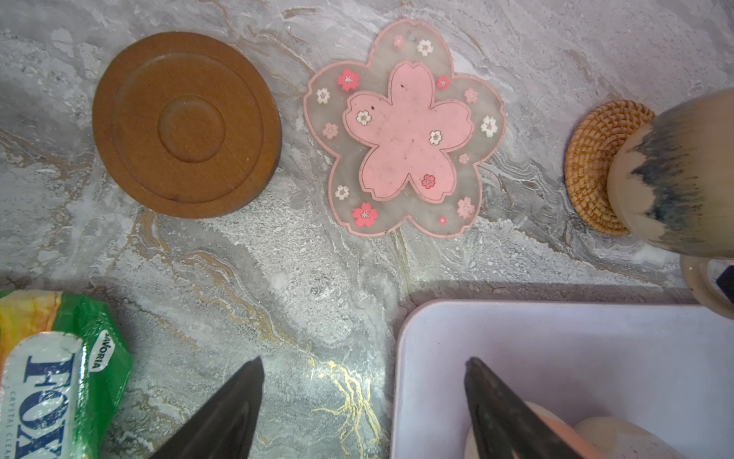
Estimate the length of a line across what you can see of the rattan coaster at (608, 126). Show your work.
Physical size ≈ 10.1 cm
Opposite edges: (590, 225), (618, 100)
Size in the image = √((618 - 590)² + (225 - 100)²) = 128 px
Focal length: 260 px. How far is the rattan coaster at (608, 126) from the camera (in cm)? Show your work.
Depth = focal length · physical size / size in the image = 260 · 10.1 / 128 = 20.5 cm
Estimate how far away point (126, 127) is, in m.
0.16
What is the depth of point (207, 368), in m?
0.18
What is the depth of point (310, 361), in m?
0.19
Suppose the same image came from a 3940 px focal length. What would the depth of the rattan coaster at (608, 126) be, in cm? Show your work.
Depth = focal length · physical size / size in the image = 3940 · 10.1 / 128 = 310.9 cm
